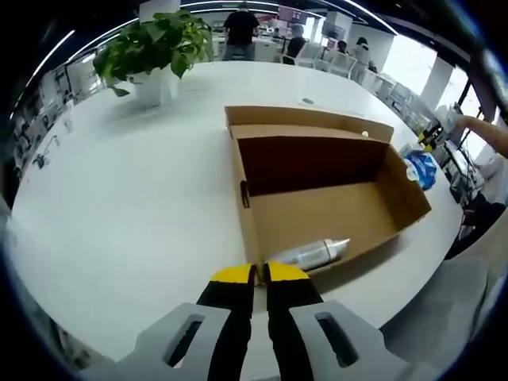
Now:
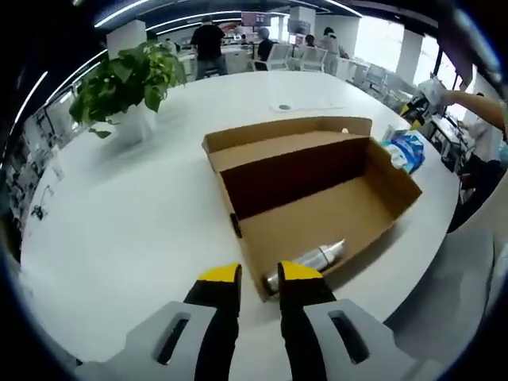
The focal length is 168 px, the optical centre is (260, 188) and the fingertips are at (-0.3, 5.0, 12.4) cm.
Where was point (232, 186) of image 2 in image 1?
[247, 156]
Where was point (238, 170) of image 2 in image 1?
[256, 141]
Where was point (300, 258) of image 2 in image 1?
[304, 246]
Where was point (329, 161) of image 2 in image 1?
[346, 157]
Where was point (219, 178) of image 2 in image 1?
[235, 146]
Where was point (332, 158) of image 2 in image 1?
[350, 155]
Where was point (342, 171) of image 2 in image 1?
[356, 172]
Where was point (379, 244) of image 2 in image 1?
[380, 252]
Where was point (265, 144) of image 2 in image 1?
[286, 127]
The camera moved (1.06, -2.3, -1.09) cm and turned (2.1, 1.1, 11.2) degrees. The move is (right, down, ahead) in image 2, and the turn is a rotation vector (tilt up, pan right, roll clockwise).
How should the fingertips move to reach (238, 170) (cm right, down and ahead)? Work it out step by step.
In image 1: (256, 141)
Lens distortion: small
Without the rotation = (256, 141) rotated by (-2.1, -1.1, -11.2) degrees = (244, 149)
Disparity in y = 149 − 170 = -21 px
Pixels from centre = 149 − 188 = -39 px
Depth = (focal length × move down − pixels from centre × move ahead) ÷ disparity = (168 × (-2.3) − (-39) × (-1.09)) ÷ (-21) = (-386.4 − 42.51) ÷ (-21) = -428.91 ÷ (-21) = 20.4 cm
Right of the camera = (x − centre x) × depth ÷ focal length = (238 − 260) × 20.4 ÷ 168 = -2.7 cm
Down from the camera = (y − centre y) × depth ÷ focal length = (170 − 188) × 20.4 ÷ 168 = -2.2 cm
Offset = (right, down, depth) − fingertips = (-2.7, -2.2, 20.4) − (-0.3, 5.0, 12.4) = (-2.4, -7.2, 8.0) cm
Between the fingers? no
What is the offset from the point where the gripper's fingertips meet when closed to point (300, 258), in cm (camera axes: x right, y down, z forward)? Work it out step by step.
In image 1: (304, 246)
Lens distortion: too large to triangulate
Estimated depth ≈ 19.3 cm
Right of the camera ≈ 5.0 cm
Down from the camera ≈ 8.7 cm
Offset = (right, down, depth) − fingertips = (5.0, 8.7, 19.3) − (-0.3, 5.0, 12.4) = (5.3, 3.7, 6.9) cm
Between the fingers? no
